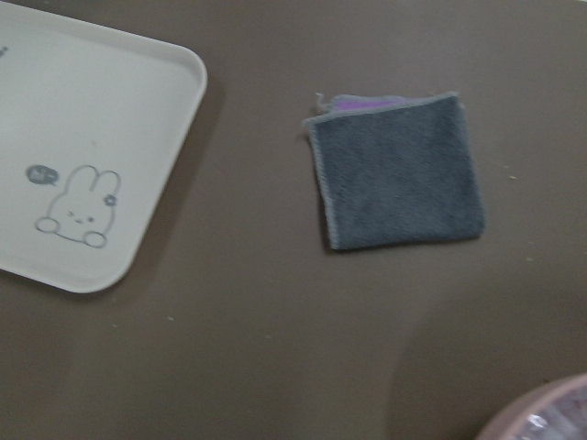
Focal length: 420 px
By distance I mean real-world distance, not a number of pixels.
Q: Let me check the distance from pixel <277, 299> to pixel <515, 198>.
A: About 21 cm apart.
Q: Range to pixel <277, 299>?
A: 32 cm.
Q: How far would I have to move to get from pixel <395, 415> to pixel <61, 166> in a straight line?
A: Roughly 33 cm in a straight line.
Q: Pixel <331, 336> to pixel <368, 292>, how far?
A: Roughly 4 cm in a straight line.
Q: How far away from the viewer does pixel <515, 198> sit?
A: Somewhere near 34 cm.
Q: I need to know: is pixel <368, 292> over 80 cm from the camera?
A: No.
